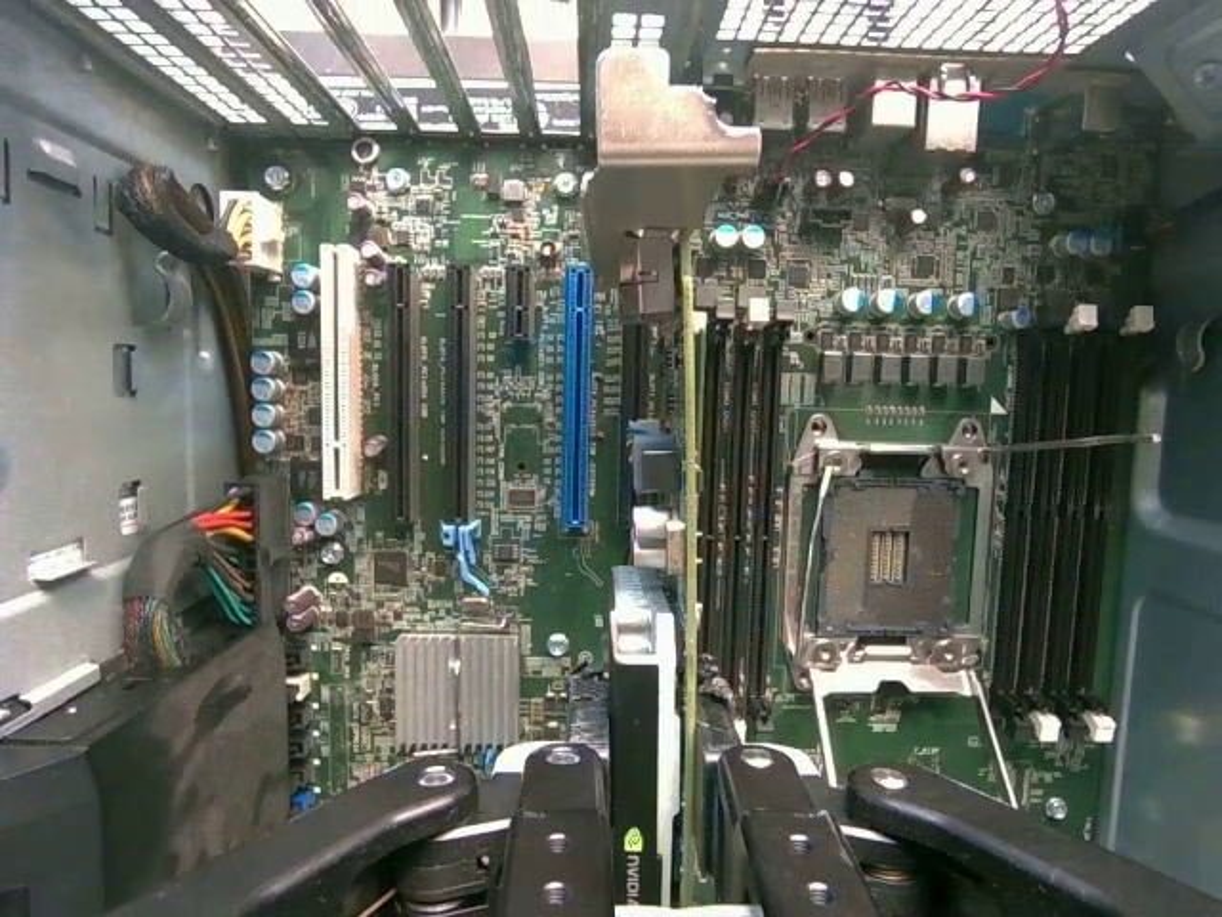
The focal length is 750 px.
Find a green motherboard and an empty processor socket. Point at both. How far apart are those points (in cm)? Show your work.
Green motherboard: at (478, 478), depth ≈ 27.2 cm
Empty processor socket: at (888, 554), depth ≈ 27.8 cm
Offset across the image ≈ 15.4 cm
Depth offset = 27.8 - 27.2 = 0.6 cm
Total distance = √(offset across the image² + depth offset²) = √(15.4² + 0.6²) = 15.4 cm
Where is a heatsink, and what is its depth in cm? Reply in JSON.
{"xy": [459, 688], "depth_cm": 27.6}
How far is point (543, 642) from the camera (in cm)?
27.9
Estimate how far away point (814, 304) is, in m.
0.27
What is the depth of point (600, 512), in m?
0.28
